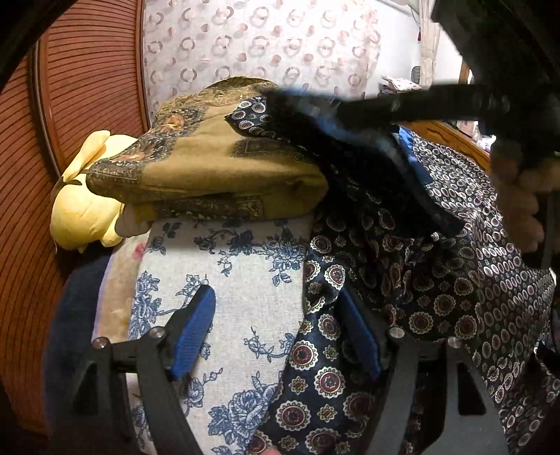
From where the picture was taken, the spot at (245, 400) is about 0.082 metres away.
Between the spot at (184, 177) and the spot at (185, 89), the more distant from the lens is the spot at (185, 89).
Between the spot at (364, 238) and the spot at (236, 400), the one lying at greater depth is the spot at (364, 238).
The depth of the spot at (326, 238) is 0.144 metres.
Looking through the camera, the spot at (159, 178) is about 0.128 metres away.
From the spot at (185, 89) to the spot at (159, 178) it is 2.090 metres.
